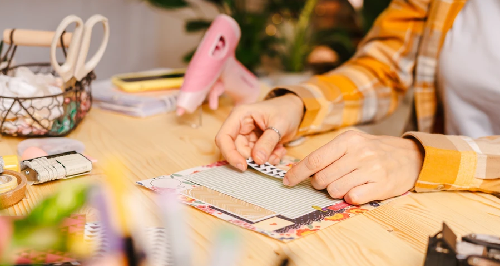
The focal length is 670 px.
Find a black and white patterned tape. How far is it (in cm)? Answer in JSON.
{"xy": [266, 168], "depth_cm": 83.3}
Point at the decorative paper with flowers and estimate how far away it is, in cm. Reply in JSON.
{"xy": [255, 212], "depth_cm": 72.6}
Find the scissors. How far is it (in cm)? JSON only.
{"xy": [78, 48], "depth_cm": 92.5}
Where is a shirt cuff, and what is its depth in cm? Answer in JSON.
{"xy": [442, 164], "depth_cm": 80.2}
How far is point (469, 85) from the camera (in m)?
0.987
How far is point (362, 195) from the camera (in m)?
0.757
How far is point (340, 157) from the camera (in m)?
0.782
